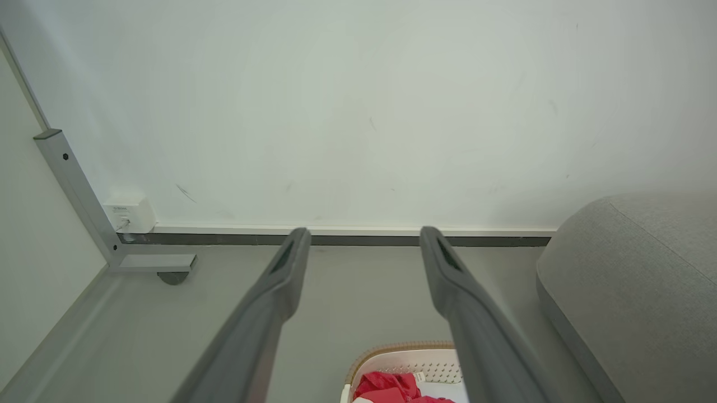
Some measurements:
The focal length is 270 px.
The vector from the wall box at (130, 214) to the spot at (62, 76) has a length of 32.5 centimetres.
Of the wall box at (130, 214) and the spot at (589, 298), the camera is farther from the wall box at (130, 214).
The spot at (62, 76) lies at roughly 53.1 centimetres from the camera.
The extra depth of the spot at (603, 141) over the spot at (302, 380) is 17.4 centimetres.
